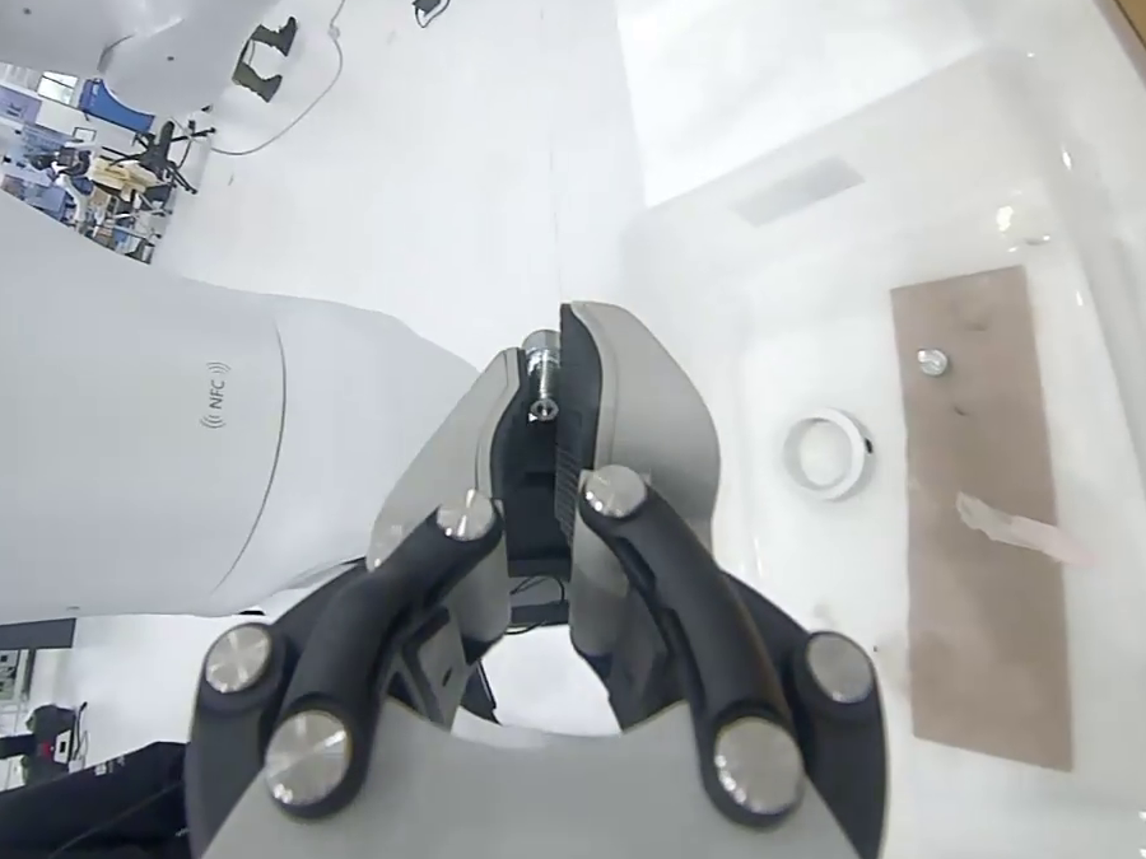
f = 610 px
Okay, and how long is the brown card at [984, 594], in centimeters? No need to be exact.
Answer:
22cm
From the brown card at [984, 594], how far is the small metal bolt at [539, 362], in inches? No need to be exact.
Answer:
10in
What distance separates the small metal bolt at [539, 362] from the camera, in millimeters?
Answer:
126mm
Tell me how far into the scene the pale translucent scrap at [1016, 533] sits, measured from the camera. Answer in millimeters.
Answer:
261mm
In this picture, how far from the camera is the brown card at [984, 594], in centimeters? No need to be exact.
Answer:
26cm
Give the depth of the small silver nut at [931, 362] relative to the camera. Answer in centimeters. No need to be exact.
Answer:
30cm
